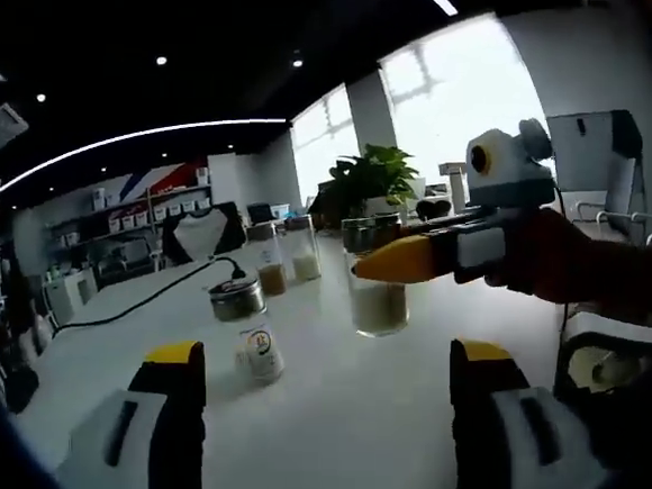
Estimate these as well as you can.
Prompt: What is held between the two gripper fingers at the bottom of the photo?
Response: Nothing

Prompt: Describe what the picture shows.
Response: A white table in an office holds several clear containers and a leafy green plant, with a yellow-tipped gripper reaching in from the right and two more gripper fingers at the bottom.

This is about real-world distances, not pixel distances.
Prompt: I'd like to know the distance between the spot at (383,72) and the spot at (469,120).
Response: 1.29 m

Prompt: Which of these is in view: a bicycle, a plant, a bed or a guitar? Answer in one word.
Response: Plant

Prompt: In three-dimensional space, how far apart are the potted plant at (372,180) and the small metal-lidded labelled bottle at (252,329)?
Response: 0.86 m

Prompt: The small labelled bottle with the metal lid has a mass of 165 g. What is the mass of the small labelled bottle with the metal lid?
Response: 165 g

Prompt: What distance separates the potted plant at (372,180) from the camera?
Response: 0.92 m

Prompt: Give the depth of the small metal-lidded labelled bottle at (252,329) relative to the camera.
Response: 0.17 m

